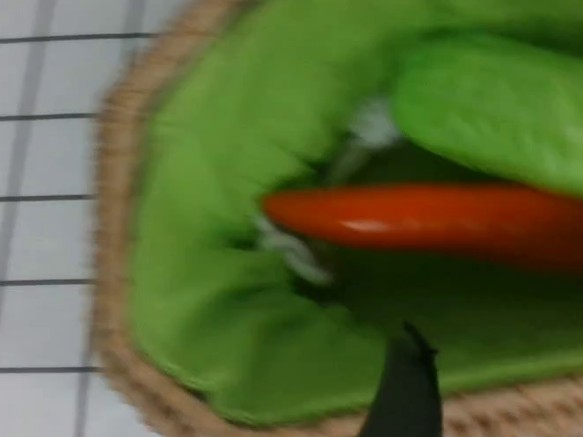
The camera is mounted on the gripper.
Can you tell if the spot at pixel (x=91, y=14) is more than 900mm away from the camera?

No

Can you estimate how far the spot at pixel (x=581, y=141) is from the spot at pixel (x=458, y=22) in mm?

65mm

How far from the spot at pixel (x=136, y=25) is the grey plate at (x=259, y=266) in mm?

Not found

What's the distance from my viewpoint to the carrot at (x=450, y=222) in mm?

264mm

